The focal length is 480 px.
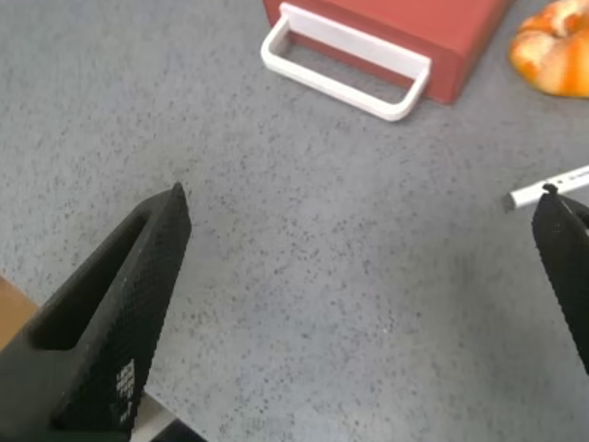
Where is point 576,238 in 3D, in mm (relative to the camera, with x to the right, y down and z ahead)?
(63, 4, 102)

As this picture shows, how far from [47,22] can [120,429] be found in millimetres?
595

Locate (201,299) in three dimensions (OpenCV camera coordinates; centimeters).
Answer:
(-7.8, 6.7, 41.6)

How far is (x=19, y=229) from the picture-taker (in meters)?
0.47

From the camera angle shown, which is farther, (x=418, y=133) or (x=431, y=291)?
(x=418, y=133)

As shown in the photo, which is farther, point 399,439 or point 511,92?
point 511,92

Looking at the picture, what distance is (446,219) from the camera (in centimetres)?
40.2

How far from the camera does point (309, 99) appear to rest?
0.47 m

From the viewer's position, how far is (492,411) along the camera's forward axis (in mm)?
346

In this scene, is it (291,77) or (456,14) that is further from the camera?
(291,77)

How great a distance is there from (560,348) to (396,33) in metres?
0.28

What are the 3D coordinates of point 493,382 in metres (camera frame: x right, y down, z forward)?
(0.152, 0.122, 0.353)

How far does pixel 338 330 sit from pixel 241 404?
9.6 centimetres

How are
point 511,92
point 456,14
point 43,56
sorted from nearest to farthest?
point 456,14 → point 511,92 → point 43,56

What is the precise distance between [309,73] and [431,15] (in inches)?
4.43

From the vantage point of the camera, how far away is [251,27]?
509 millimetres

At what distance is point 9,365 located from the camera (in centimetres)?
7.3

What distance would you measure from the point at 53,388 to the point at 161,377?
1.162 feet

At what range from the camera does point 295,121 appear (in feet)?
1.51

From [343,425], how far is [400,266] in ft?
0.43

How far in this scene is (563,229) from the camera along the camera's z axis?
0.11 m

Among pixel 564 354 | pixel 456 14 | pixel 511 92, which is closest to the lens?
pixel 564 354

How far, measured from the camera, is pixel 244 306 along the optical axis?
407 millimetres
